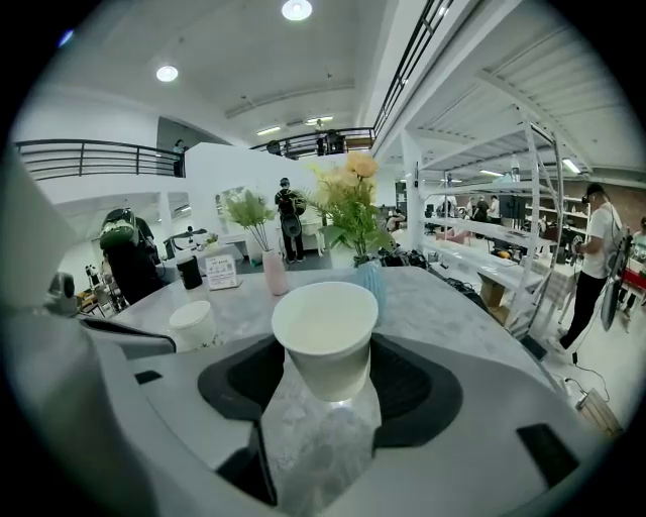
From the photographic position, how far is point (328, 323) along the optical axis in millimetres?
81

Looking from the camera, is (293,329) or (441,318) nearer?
(293,329)

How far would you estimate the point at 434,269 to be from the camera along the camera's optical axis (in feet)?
6.281

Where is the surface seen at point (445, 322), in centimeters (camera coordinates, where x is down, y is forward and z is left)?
(11.3, 22.8, -21.9)

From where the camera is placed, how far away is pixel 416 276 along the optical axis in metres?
0.419

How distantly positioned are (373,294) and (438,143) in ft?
14.674

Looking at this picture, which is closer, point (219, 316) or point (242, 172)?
point (219, 316)

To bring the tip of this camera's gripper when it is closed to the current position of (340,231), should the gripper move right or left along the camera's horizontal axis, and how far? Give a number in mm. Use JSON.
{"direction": "right", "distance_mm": 26}

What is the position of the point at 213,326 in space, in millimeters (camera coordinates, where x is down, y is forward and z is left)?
(107, 204, 185)

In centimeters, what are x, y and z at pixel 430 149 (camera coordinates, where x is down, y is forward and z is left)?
(-292.7, 301.3, -271.7)

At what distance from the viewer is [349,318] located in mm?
80

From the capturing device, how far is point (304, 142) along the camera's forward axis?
4343mm

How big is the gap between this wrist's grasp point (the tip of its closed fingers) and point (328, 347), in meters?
0.042

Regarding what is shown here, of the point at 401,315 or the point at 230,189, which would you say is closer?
the point at 401,315

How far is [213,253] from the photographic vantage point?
4.200 ft

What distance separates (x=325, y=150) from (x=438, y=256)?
453.8cm

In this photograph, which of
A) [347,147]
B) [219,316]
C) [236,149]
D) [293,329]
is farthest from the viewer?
[347,147]

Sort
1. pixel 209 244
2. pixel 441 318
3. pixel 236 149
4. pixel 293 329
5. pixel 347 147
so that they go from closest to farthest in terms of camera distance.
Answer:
pixel 293 329, pixel 441 318, pixel 209 244, pixel 236 149, pixel 347 147

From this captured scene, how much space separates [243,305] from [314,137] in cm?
585.1

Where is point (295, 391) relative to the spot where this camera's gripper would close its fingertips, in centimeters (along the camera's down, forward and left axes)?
(11.3, 5.1, 3.4)

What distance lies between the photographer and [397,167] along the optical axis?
444.1 cm

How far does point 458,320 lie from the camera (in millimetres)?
223

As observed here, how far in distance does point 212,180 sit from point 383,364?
4.764 meters

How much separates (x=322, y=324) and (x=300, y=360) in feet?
0.076

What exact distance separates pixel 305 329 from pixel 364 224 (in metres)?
0.183

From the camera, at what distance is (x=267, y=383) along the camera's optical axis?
6.7cm

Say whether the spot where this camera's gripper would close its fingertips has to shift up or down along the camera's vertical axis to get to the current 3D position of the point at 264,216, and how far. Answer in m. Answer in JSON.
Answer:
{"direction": "up", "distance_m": 0.174}
